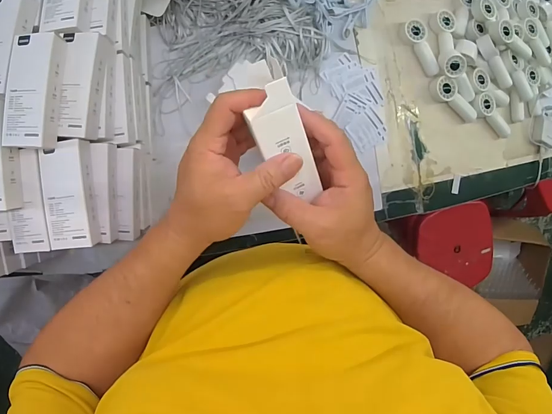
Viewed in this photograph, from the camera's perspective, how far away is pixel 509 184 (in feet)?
2.252

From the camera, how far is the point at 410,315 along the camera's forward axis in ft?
1.115

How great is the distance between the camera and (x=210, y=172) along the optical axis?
29.2 centimetres

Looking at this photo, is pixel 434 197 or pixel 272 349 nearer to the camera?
pixel 272 349

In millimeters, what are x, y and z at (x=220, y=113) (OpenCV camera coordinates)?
(-45, -74, 286)

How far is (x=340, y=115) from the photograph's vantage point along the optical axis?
61.3cm

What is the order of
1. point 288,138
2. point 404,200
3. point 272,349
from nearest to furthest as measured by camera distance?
point 272,349, point 288,138, point 404,200

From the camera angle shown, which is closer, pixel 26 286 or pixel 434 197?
pixel 434 197

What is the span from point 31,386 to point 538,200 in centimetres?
139.6

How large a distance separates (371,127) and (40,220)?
52.9cm

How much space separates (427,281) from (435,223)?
67.8cm

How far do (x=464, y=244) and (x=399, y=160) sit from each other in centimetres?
50.2

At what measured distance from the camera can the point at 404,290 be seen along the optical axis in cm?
33.9

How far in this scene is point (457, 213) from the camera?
3.113 feet

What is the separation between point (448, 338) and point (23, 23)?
1.833 ft

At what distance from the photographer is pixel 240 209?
0.972ft

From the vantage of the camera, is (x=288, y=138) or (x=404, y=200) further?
(x=404, y=200)

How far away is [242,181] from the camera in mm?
290

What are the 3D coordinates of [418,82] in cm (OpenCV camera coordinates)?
(26.5, -22.4, 61.8)

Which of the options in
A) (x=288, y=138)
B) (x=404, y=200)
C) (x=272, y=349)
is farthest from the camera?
(x=404, y=200)

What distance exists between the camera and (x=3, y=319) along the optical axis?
100.8 cm

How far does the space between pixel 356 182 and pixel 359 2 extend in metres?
0.448

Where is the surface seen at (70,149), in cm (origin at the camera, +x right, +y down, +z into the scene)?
(-22.2, -5.8, 35.2)
